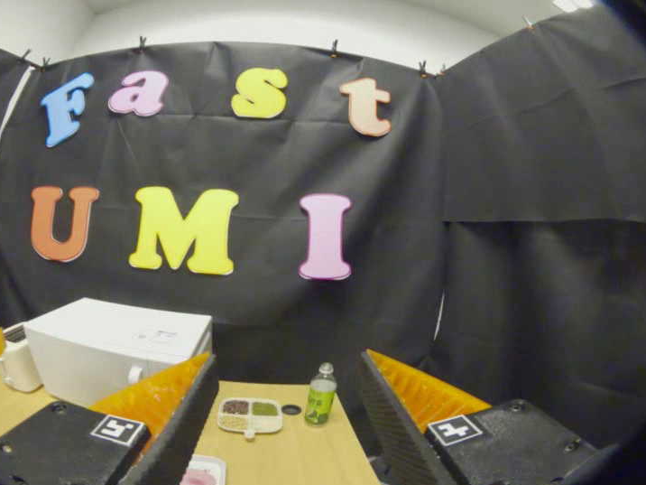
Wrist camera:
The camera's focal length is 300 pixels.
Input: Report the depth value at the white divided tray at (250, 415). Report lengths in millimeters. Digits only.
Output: 590
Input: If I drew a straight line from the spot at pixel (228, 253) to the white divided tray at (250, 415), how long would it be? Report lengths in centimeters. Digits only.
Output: 56.1
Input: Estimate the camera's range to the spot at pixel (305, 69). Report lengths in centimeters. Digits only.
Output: 91.3
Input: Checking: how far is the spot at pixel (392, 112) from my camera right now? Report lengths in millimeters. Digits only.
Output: 969
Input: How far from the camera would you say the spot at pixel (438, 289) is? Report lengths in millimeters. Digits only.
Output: 1003
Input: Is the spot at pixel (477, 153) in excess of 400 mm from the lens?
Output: Yep.
